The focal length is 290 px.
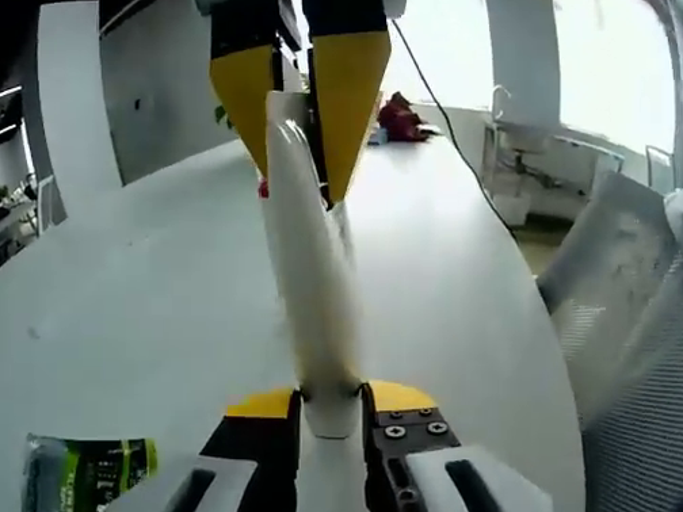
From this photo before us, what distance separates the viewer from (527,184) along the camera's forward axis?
1838 millimetres

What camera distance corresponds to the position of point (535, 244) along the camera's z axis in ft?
5.813

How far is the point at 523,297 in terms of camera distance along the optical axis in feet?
0.879

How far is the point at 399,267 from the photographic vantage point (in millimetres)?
329

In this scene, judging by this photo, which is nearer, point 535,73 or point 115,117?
point 535,73

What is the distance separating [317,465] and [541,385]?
18.2 centimetres

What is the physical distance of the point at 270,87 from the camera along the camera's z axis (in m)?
0.068

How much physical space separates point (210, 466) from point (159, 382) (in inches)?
7.69

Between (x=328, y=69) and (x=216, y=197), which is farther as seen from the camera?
(x=216, y=197)

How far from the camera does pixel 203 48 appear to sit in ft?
6.341

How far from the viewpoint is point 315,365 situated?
88 millimetres

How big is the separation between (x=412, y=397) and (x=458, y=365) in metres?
0.146

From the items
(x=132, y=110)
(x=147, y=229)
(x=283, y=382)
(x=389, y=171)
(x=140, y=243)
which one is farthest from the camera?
(x=132, y=110)

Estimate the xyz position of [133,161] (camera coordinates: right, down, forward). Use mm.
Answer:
(-2436, -1119, 2603)

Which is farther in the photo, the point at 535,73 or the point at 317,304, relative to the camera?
the point at 535,73

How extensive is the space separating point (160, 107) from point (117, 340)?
308.0cm

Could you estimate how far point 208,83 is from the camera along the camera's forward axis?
2.115 metres

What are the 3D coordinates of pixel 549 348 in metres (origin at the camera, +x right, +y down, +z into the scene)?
(0.194, 0.085, 0.204)

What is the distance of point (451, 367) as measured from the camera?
0.206m

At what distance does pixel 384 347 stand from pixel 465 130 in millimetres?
2208

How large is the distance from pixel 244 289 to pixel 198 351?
9.5 centimetres

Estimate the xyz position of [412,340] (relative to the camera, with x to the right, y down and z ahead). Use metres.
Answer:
(0.062, 0.073, 0.235)

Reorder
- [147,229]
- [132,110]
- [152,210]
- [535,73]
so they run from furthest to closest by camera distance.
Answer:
[132,110] > [535,73] > [152,210] > [147,229]
